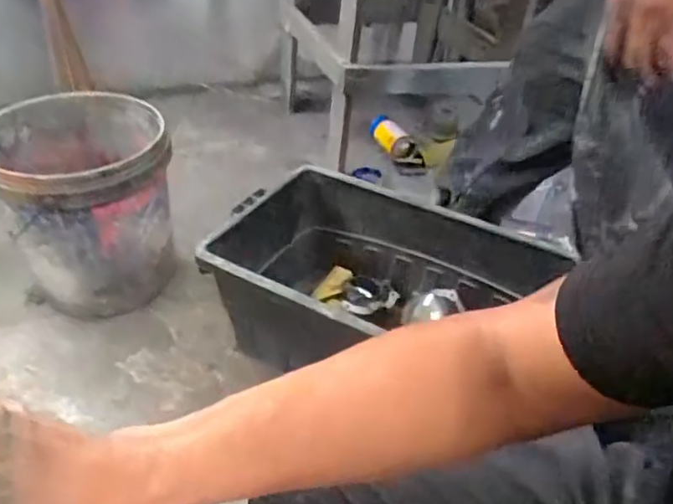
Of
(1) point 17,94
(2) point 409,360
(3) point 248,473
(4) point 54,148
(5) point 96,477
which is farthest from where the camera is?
(1) point 17,94

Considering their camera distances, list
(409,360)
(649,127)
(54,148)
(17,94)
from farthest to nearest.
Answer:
(17,94)
(54,148)
(649,127)
(409,360)

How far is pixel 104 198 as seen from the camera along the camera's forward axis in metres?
0.916

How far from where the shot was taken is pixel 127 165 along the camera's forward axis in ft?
2.949

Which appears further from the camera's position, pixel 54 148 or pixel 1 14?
pixel 1 14

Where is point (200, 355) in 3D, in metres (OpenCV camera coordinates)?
(-0.234, 0.178, 1.027)

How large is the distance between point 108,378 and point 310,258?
0.396m

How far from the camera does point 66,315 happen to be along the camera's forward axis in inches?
43.51

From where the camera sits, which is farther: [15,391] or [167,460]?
[15,391]

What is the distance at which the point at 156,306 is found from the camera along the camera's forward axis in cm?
108.9

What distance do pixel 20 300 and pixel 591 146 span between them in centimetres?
104.3

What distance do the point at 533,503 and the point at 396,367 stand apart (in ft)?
0.762

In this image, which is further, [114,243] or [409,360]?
[114,243]

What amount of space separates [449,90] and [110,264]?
0.830 meters

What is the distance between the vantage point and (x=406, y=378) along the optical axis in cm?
33.8

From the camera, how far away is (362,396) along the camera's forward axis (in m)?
0.328

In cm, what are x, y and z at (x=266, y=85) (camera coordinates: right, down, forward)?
(-18.3, -43.5, 158.3)

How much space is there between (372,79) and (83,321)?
734 millimetres

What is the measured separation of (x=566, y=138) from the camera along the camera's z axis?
0.860m

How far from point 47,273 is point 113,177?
0.246 metres

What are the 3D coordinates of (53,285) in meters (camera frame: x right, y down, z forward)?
(-0.488, 0.057, 1.037)

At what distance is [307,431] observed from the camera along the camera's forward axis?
31.8cm

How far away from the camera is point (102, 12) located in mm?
1554
